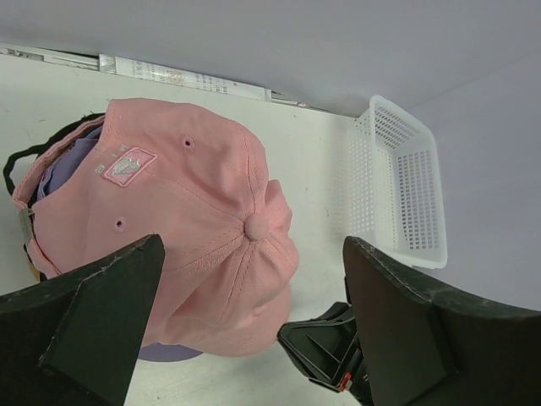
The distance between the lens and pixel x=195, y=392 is 461 mm.
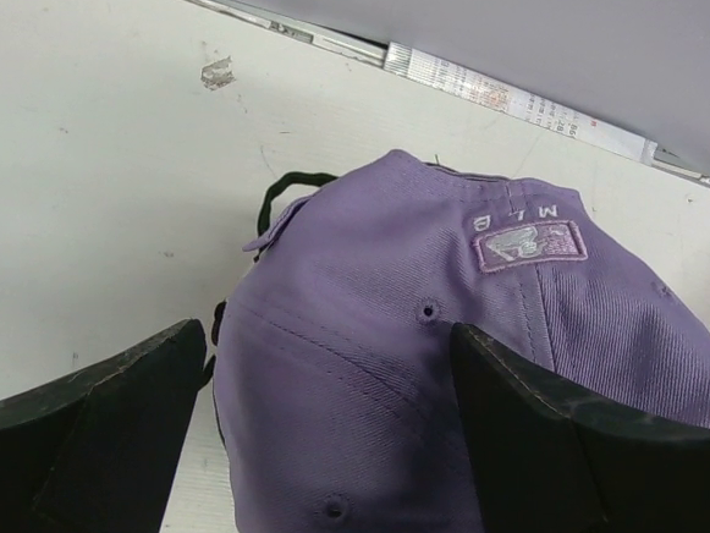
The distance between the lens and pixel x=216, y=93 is 391 mm.
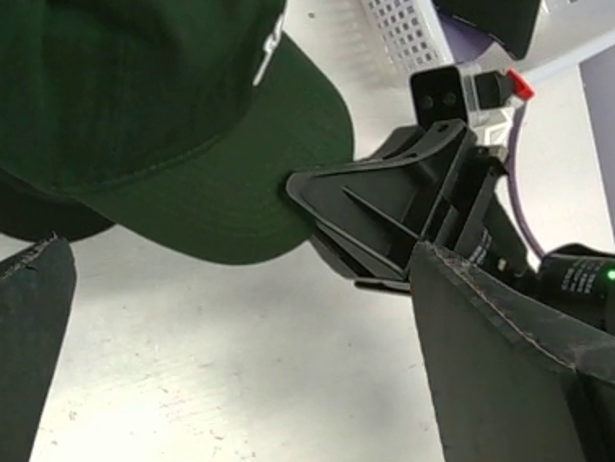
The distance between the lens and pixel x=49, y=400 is 416 mm.
